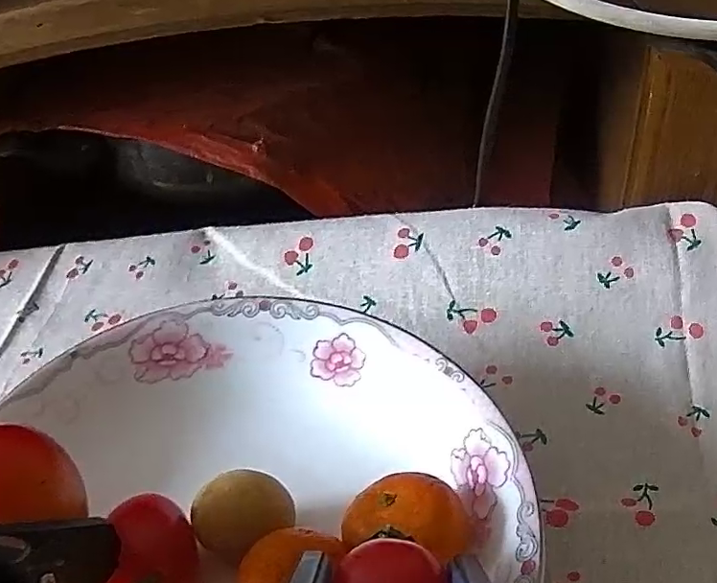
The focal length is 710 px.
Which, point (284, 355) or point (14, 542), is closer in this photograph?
point (14, 542)

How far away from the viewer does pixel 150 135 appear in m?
0.350

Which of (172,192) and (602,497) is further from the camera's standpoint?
(172,192)

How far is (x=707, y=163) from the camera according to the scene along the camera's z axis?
27.0 centimetres

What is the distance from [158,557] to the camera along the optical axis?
0.175 metres

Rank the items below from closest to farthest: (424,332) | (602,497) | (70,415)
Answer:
(602,497) < (70,415) < (424,332)

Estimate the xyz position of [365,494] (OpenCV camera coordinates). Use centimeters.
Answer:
(0.2, 5.3, 18.4)

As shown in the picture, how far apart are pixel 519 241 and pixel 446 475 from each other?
11.1cm

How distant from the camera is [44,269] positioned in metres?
0.333

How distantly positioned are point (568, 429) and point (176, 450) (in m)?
0.133

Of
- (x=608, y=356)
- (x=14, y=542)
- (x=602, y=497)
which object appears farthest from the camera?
(x=608, y=356)

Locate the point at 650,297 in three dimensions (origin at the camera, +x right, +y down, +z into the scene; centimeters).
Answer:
(11.1, 0.0, 25.7)

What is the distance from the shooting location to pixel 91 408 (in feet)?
0.765

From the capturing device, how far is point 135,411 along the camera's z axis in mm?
237

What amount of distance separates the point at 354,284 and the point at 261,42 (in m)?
0.186

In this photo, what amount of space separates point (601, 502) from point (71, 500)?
0.156 metres

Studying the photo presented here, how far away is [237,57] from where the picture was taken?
389 mm

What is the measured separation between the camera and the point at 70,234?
396mm

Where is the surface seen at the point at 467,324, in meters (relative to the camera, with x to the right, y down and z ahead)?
(0.041, 0.012, 0.271)

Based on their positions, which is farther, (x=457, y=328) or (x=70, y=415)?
(x=457, y=328)

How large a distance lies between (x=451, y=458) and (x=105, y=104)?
28.9cm

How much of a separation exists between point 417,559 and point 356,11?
20.5cm

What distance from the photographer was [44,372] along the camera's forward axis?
0.230 meters
